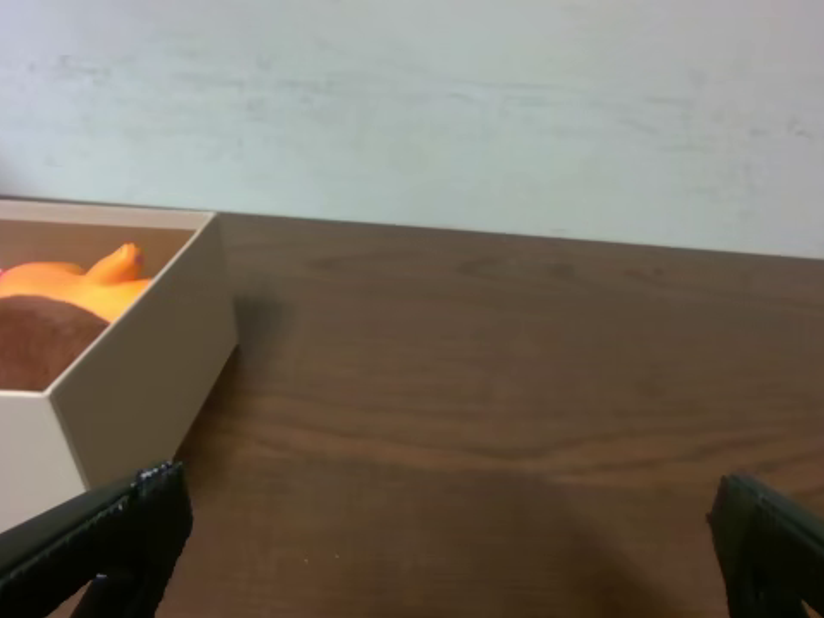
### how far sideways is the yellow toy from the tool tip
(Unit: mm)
211 millimetres to the left

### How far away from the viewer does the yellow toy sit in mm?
339 millimetres

